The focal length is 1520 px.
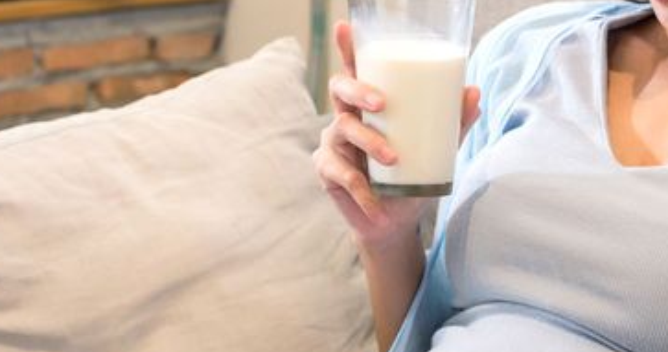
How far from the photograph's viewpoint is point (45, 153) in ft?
5.06

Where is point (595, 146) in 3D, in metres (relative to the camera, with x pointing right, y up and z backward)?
(0.24, 0.03, -1.40)

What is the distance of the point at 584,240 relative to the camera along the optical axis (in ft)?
4.32

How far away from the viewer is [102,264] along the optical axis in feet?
4.90

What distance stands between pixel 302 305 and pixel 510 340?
0.30m

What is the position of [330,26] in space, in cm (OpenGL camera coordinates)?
(-1, 27, -281)

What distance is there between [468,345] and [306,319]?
252 mm

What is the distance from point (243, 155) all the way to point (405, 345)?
294 mm

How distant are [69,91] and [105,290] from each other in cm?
152

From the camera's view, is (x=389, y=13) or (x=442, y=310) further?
(x=442, y=310)

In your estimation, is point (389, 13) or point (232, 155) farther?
point (232, 155)

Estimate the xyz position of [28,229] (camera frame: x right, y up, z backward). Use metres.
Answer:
(-0.29, -0.05, -1.49)

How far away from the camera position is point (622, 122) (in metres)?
1.46

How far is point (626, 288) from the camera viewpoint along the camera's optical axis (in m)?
1.28

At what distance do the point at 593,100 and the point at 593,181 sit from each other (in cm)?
13

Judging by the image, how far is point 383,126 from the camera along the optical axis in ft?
4.17

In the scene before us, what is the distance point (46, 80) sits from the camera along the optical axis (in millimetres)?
2932

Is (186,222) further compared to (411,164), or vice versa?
(186,222)

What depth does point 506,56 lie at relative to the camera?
5.18 feet

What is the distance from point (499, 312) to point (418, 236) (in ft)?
0.45

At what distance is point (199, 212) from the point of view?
61.2 inches
